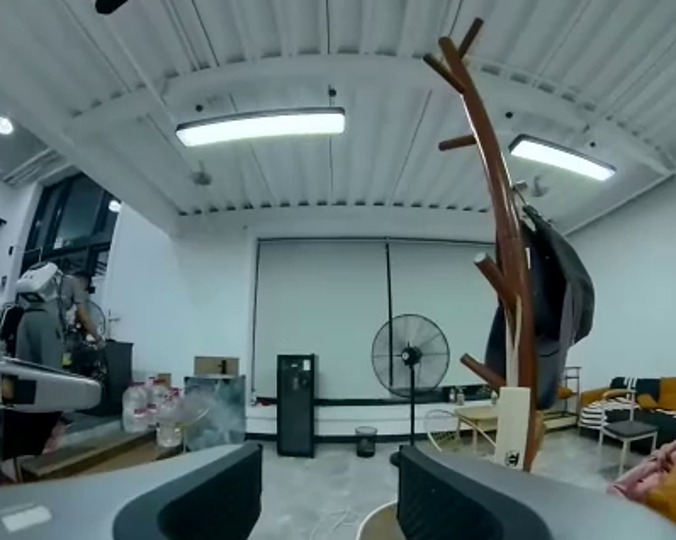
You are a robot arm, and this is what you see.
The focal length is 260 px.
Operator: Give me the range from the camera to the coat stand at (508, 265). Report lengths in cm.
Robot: 29.6 cm.
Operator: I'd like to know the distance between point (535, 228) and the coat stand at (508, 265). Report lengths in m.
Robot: ~0.071 m
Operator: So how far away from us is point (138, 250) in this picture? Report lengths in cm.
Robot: Around 319.4 cm.
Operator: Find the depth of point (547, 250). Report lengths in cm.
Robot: Approximately 28.2 cm.
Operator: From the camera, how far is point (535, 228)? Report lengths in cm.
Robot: About 30.1 cm from the camera.
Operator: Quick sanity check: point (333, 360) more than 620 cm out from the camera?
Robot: no
